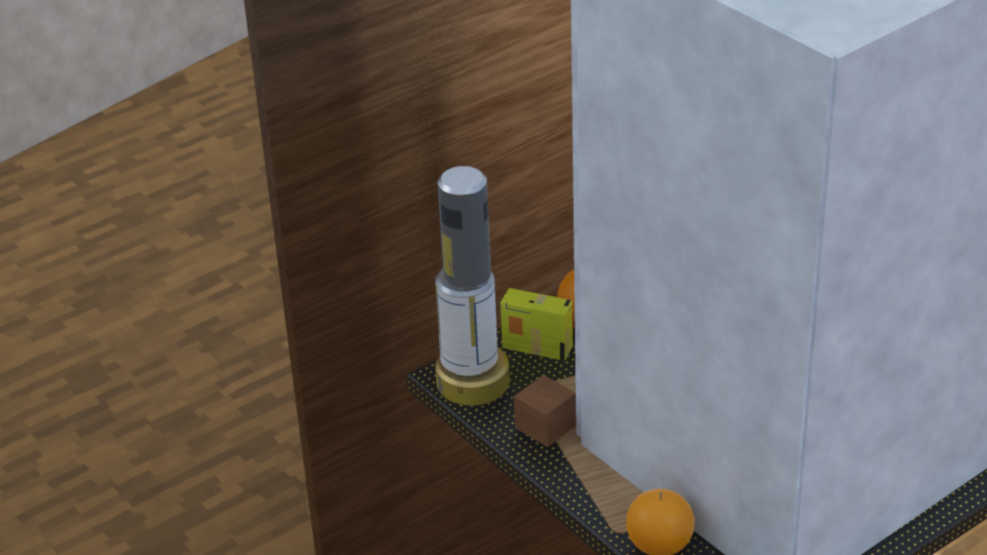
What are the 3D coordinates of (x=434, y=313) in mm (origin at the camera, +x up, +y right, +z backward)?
(-49, -81, -2576)

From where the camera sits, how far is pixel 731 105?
1653 millimetres

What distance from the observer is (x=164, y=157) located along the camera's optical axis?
168.46 inches

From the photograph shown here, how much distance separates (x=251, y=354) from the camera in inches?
145.34

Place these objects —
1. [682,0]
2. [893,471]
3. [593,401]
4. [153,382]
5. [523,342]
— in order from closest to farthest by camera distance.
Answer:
[682,0] < [893,471] < [593,401] < [523,342] < [153,382]

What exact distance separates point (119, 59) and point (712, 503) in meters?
2.832

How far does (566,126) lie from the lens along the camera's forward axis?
256.5 centimetres

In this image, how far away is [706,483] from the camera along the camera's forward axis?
193.3 cm

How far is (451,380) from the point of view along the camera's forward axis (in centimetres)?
215.5

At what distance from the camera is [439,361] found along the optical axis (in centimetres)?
218.2

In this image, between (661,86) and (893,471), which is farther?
(893,471)

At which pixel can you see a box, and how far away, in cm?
(537, 324), 221.0 cm

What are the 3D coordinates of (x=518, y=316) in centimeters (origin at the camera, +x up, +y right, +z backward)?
(-4.6, 3.0, -221.4)

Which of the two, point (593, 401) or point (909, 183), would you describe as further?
point (593, 401)

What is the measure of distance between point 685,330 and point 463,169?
336 mm

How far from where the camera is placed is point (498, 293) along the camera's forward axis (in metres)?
2.639

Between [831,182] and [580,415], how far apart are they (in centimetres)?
57.6

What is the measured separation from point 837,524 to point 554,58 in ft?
2.783
